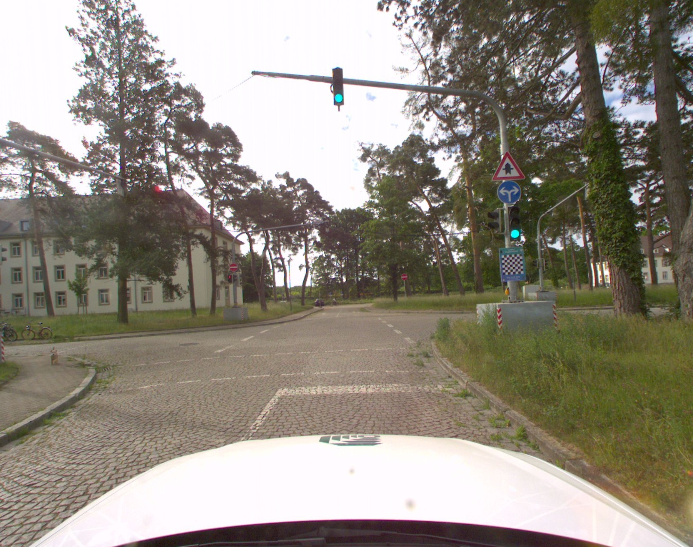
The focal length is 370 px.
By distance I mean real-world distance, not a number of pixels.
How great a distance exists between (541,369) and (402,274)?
34676 mm

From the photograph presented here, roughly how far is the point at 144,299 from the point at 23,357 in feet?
140

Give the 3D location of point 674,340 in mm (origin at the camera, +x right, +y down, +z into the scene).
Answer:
(5684, 1156, 6454)

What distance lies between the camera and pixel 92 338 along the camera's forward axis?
1935 centimetres

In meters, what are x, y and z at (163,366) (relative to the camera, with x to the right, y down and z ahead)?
(-4.89, 2.47, 9.84)

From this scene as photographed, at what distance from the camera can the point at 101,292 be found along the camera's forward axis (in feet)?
168

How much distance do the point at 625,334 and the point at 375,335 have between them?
7981 millimetres

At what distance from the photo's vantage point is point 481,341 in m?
6.78

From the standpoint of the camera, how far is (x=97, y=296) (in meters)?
50.0

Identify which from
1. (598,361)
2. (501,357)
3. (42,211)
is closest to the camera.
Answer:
(598,361)

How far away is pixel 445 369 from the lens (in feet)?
24.2

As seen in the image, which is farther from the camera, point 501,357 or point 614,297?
point 614,297

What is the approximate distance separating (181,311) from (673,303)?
41410mm

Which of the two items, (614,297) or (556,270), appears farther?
(556,270)

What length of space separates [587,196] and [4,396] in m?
14.3

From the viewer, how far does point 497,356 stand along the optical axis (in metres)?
6.10

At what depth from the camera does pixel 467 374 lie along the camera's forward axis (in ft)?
20.9

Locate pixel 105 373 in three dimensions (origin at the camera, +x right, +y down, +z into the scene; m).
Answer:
(-6.50, 2.65, 9.90)

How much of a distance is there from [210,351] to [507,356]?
9291mm

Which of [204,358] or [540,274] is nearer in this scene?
[204,358]

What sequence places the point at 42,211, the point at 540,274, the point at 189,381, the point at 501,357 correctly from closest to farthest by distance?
the point at 501,357 < the point at 189,381 < the point at 540,274 < the point at 42,211

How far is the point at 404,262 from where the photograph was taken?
40.0 m

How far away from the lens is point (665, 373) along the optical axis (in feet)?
15.4
